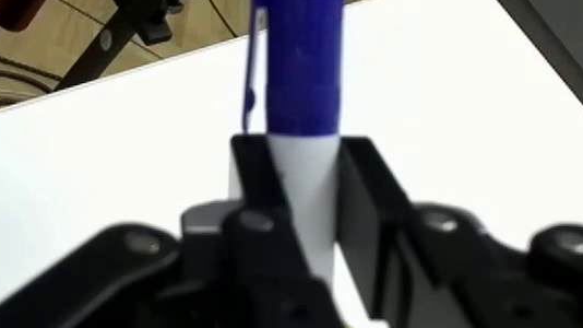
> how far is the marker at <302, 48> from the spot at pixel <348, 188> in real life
Around 2.9cm.
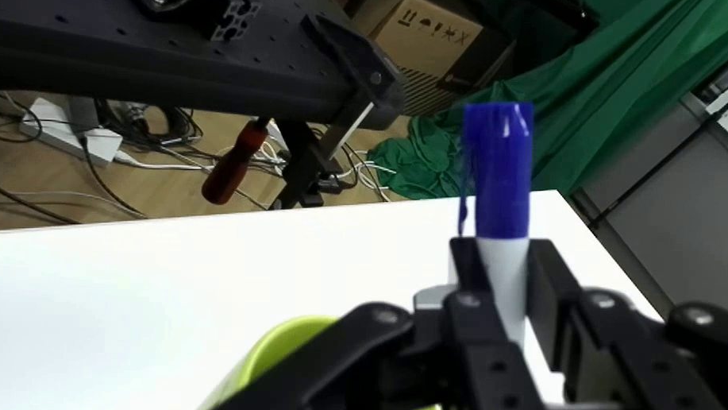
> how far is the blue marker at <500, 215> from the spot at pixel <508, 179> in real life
Around 1.0cm.
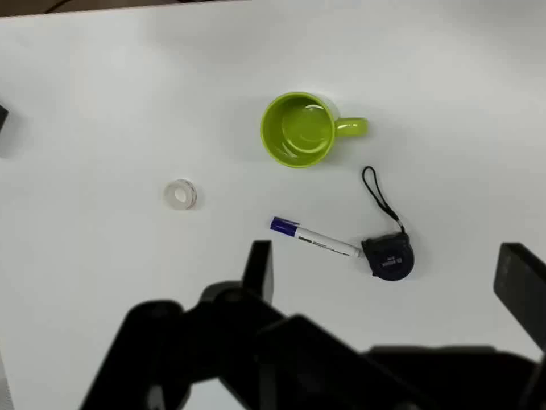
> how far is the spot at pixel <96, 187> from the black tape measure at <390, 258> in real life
Around 44.9cm.
